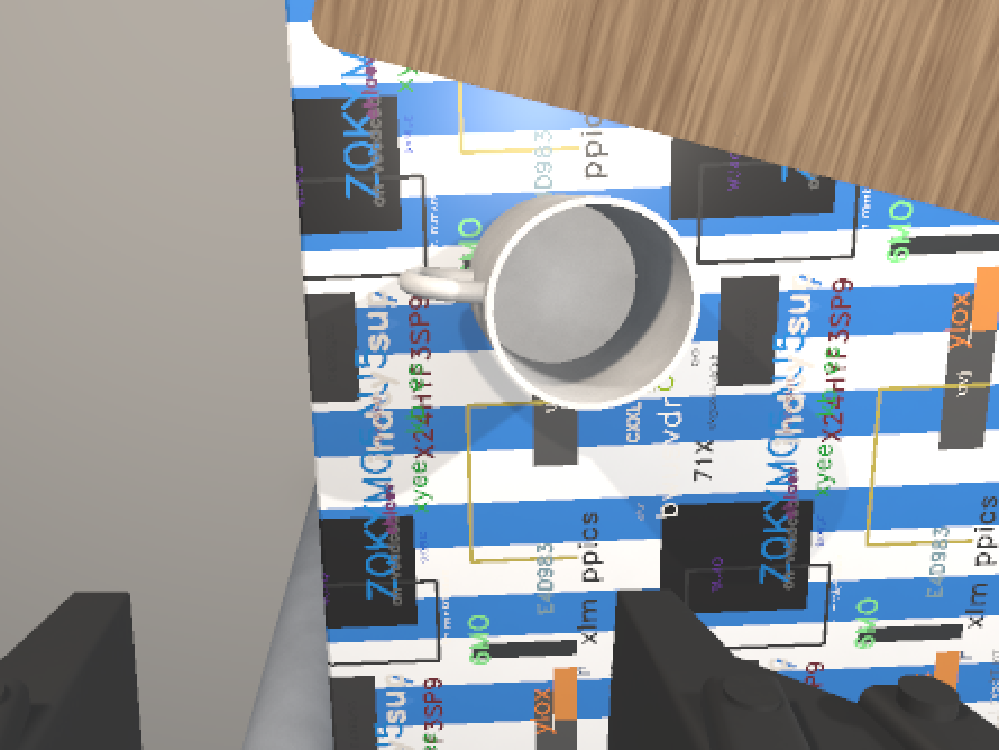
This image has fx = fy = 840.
<question>Does the end effector need a leftward or rightward shift to align with the mug at (578,297)?</question>
<answer>Right.</answer>
<question>Does the end effector need a leftward or rightward shift to align with the spot at pixel (315,205)?</question>
<answer>Left.</answer>
<question>Does the end effector need a leftward or rightward shift to align with the spot at pixel (425,382)?</question>
<answer>Right.</answer>
<question>How far is the spot at pixel (389,25) from the end effector fingertips?</question>
<answer>~373 mm.</answer>
<question>How far is the mug at (578,297) from where the picture was taken?</question>
<answer>~436 mm.</answer>
<question>In the wrist camera's image, what's the vertical gap between the spot at pixel (315,205) and the gripper's pointing direction?</question>
<answer>43 mm up.</answer>
